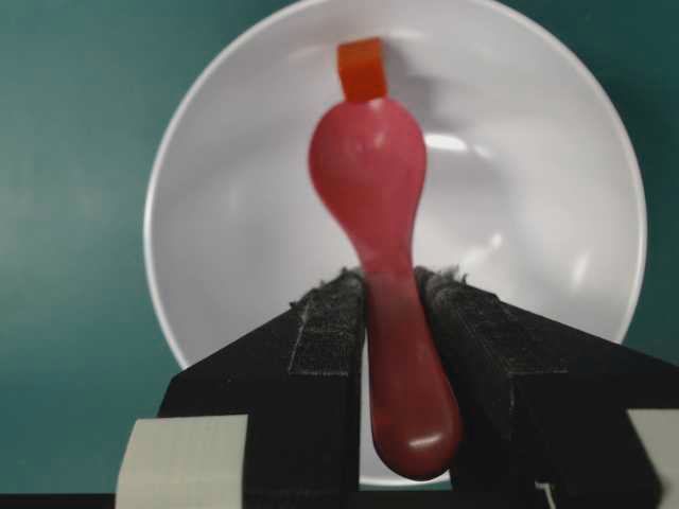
| the spot at 48,296 vs the spot at 532,257 nearer camera | The spot at 532,257. |
| viewer distance to the spot at 625,161 | 21 centimeters. |
| depth at the spot at 96,271 | 31 centimeters. |
| est. distance the spot at 136,134 to the spot at 625,163 | 20 centimeters. |
| the spot at 520,45 observed depth | 22 centimeters. |
| the spot at 136,134 z-depth | 31 centimeters. |
| the spot at 625,163 depth estimate | 21 centimeters. |
